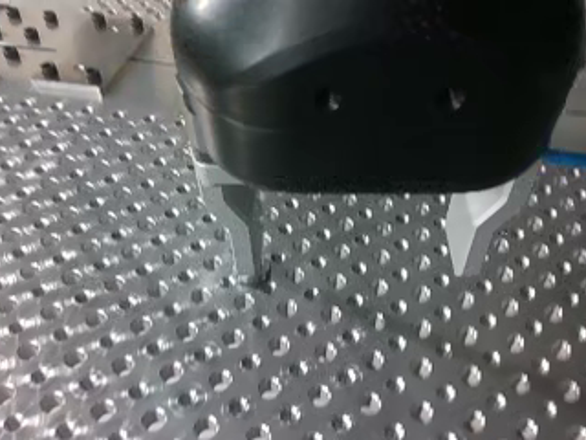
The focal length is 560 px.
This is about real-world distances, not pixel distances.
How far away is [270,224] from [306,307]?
2.19 inches

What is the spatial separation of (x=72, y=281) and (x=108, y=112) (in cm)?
13.8

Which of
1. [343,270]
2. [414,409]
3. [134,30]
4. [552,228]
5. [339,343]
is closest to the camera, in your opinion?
[414,409]

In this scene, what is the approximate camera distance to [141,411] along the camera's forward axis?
0.214m

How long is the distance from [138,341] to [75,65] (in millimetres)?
235

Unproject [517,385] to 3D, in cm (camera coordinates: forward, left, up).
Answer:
(22.3, -9.2, -6.8)

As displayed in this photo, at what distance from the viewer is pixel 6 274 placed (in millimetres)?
261

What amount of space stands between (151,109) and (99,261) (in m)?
0.131

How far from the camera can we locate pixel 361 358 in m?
0.232

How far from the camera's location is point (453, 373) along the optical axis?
0.747 feet

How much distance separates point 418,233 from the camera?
0.943 ft

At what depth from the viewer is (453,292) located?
25.8 cm

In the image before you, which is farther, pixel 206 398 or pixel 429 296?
pixel 429 296

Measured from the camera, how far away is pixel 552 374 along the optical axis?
22.8cm

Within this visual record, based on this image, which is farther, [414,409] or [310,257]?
[310,257]

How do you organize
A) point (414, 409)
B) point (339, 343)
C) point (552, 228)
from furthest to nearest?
point (552, 228)
point (339, 343)
point (414, 409)

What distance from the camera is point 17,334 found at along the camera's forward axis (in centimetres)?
23.8

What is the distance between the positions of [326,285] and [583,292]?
123mm

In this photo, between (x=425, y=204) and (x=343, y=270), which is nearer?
(x=343, y=270)

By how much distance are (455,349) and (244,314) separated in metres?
0.093

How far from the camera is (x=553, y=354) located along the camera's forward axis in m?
0.235

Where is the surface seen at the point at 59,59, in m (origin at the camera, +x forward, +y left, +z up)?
(0.394, 0.160, 0.110)

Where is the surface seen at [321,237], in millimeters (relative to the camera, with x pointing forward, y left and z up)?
(284, -15, -9)
